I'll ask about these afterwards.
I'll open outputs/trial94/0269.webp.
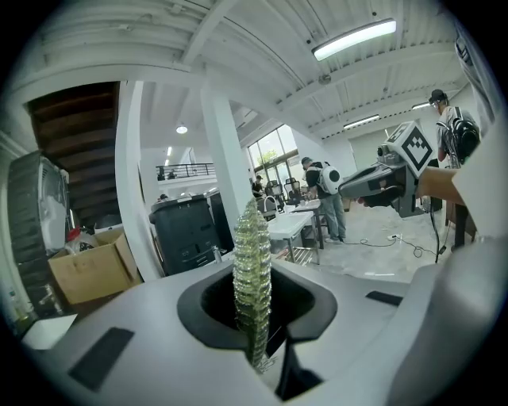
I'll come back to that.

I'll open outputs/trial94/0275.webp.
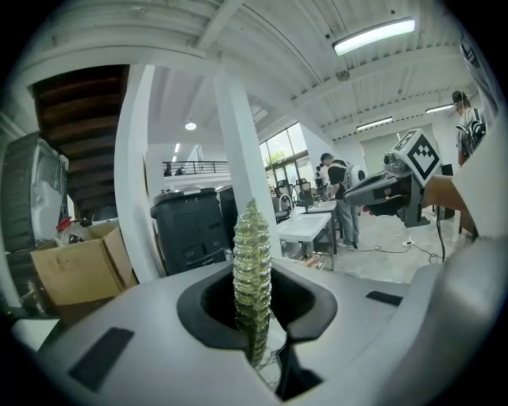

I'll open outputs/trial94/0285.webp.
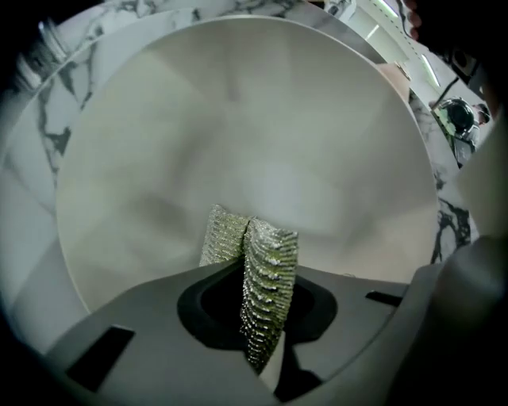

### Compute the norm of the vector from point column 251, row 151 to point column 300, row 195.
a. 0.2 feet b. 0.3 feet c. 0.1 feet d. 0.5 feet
a. 0.2 feet

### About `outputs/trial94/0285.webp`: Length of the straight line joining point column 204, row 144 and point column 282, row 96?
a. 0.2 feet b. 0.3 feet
b. 0.3 feet

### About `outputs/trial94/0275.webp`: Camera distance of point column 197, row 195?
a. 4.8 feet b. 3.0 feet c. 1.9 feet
b. 3.0 feet

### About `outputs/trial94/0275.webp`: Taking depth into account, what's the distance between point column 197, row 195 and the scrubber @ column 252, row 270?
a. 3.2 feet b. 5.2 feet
a. 3.2 feet

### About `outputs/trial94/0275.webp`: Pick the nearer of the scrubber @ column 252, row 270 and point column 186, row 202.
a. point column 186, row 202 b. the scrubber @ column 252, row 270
b. the scrubber @ column 252, row 270

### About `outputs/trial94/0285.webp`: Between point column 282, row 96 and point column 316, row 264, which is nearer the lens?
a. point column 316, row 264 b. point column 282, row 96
b. point column 282, row 96

